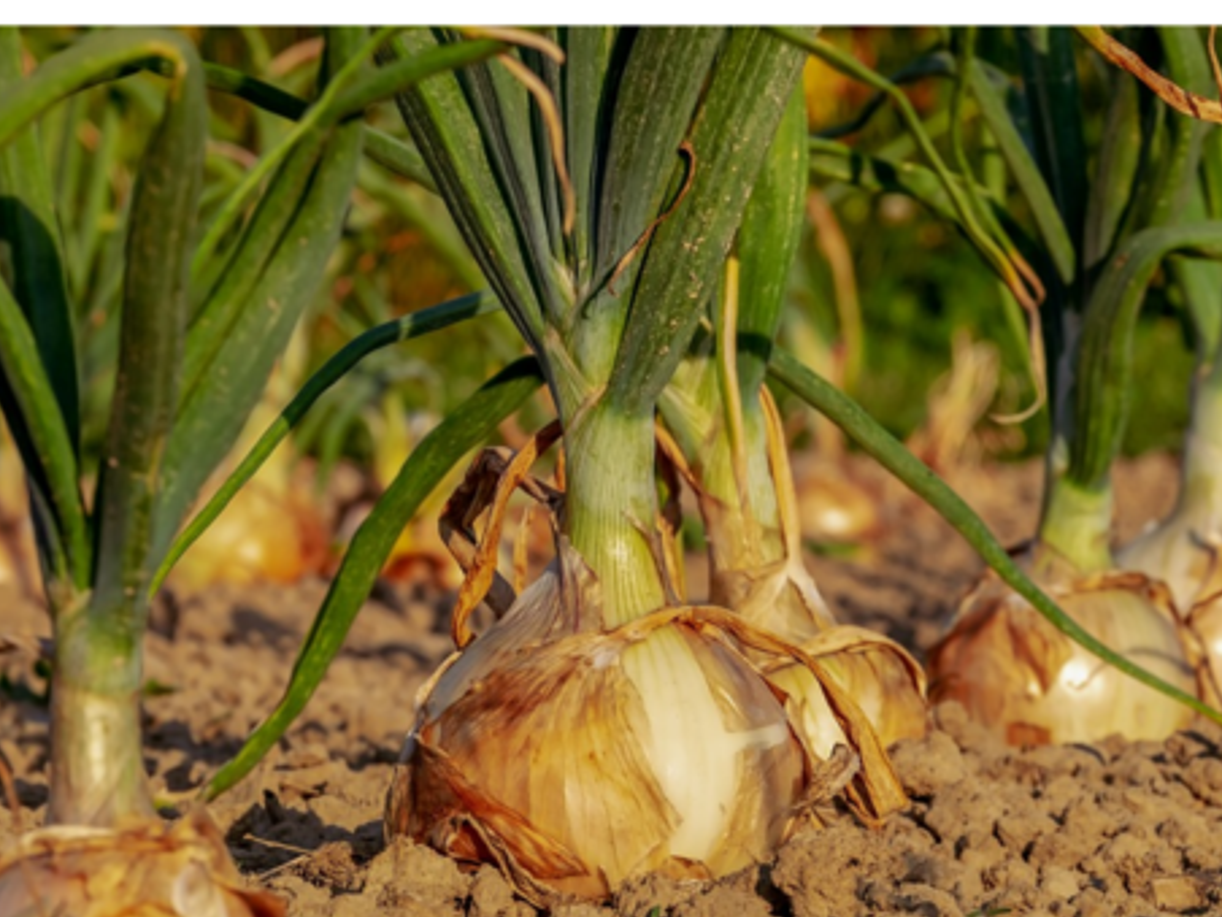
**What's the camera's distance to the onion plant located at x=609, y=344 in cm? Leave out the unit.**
64.8

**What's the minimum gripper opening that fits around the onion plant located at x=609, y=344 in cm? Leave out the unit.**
18.3

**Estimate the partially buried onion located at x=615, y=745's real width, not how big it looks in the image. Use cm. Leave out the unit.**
10.4

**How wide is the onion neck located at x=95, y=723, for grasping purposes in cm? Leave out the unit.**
1.7

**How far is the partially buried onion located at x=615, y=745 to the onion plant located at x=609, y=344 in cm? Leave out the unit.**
8.9

